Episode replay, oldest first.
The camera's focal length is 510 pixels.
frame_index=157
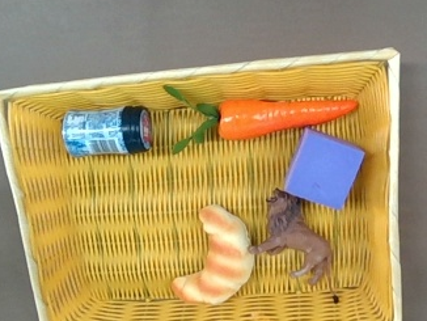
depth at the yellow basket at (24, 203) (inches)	21.4
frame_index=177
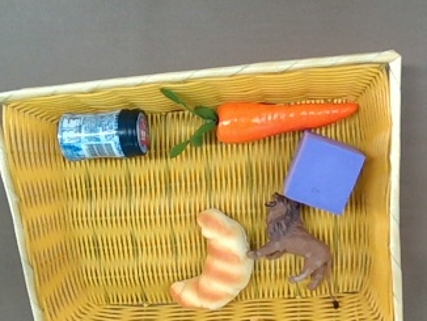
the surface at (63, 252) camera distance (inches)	22.8
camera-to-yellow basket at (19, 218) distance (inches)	21.1
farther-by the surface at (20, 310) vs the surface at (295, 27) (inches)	3.9
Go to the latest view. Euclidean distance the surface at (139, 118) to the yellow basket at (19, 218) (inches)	6.2
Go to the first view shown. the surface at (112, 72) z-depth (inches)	22.4
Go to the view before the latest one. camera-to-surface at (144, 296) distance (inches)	23.5
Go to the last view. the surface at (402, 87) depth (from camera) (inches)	19.9
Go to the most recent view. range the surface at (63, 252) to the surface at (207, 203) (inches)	6.6
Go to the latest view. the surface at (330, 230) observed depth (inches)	21.0
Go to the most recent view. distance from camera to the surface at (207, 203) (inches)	22.0
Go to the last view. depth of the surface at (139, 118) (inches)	20.5
